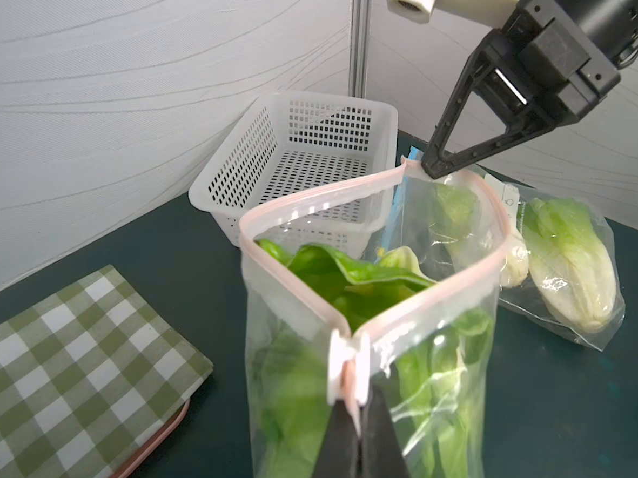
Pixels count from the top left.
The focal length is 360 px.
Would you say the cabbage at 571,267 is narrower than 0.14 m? yes
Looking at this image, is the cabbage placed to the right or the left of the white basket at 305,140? right
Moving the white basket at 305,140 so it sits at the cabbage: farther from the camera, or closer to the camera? closer
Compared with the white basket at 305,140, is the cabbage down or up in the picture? down
